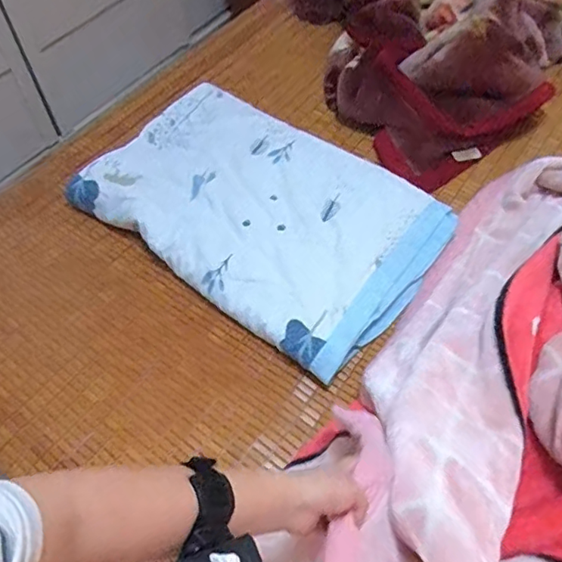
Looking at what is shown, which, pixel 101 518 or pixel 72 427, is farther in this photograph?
pixel 72 427

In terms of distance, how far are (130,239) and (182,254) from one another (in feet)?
0.55

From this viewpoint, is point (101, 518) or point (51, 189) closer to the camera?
point (101, 518)

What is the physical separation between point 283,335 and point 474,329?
0.32m

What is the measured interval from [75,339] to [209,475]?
2.008 feet

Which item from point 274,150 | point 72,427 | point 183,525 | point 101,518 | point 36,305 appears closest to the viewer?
point 101,518

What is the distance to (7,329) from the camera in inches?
39.67

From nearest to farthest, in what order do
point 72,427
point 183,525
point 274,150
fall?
1. point 183,525
2. point 72,427
3. point 274,150

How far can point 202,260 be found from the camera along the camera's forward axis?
3.362 feet

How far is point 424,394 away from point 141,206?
0.67 m

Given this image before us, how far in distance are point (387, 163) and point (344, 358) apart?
56.5cm

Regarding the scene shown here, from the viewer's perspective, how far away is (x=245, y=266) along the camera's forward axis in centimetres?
102.0

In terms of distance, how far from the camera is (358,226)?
106.8cm

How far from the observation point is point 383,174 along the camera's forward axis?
3.701 feet

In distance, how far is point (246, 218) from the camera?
108.6 centimetres

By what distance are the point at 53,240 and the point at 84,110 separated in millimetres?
1487

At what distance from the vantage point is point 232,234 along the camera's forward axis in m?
1.06

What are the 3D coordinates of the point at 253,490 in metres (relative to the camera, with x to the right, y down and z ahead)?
(-0.023, 0.179, 0.468)

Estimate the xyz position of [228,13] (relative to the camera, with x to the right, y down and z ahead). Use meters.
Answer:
(-0.222, -1.123, 2.277)

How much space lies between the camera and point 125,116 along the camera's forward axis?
53.25 inches

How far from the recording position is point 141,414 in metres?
0.93

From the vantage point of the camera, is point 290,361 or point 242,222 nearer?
point 290,361

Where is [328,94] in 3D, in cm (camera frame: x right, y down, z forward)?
(11.9, -46.8, 136.4)
